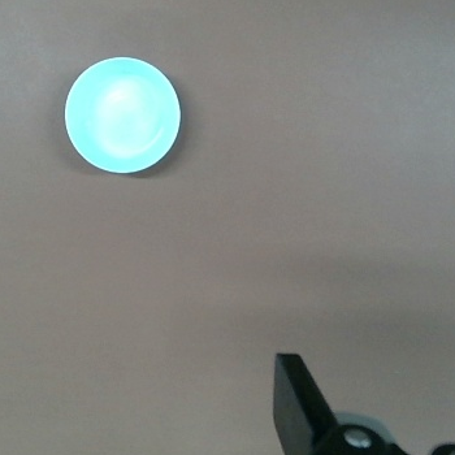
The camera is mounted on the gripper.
* **the blue bowl at (122, 116) distance from fingertips:** 417 millimetres
